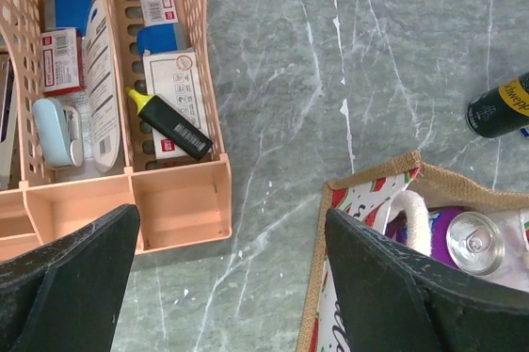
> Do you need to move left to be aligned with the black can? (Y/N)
N
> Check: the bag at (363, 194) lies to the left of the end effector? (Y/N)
N
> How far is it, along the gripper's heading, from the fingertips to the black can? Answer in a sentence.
To be level with the black can, the gripper must still advance 24.1 cm.
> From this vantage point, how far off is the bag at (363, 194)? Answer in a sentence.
The bag at (363, 194) is at a depth of 33.2 cm.
